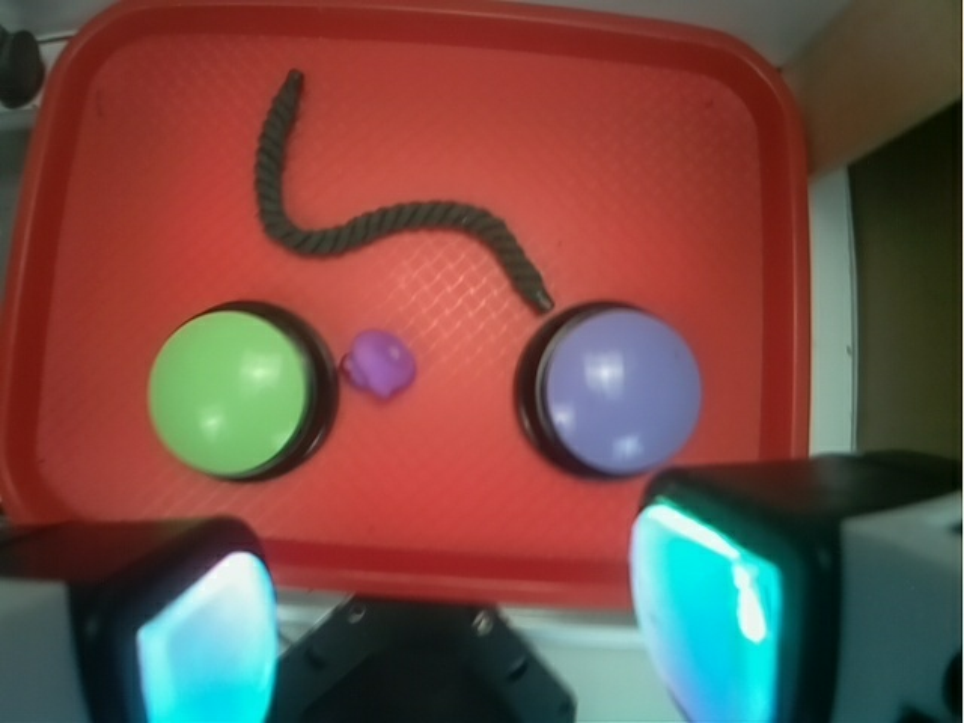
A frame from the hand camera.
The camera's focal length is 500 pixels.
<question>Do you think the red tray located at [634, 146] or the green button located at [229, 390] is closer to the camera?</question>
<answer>the green button</answer>
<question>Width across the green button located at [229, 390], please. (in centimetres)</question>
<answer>about 7.0 centimetres</answer>
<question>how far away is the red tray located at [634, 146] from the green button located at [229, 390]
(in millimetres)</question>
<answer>about 242 millimetres</answer>
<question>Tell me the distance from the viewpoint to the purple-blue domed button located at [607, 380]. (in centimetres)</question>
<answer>about 21.7 centimetres</answer>
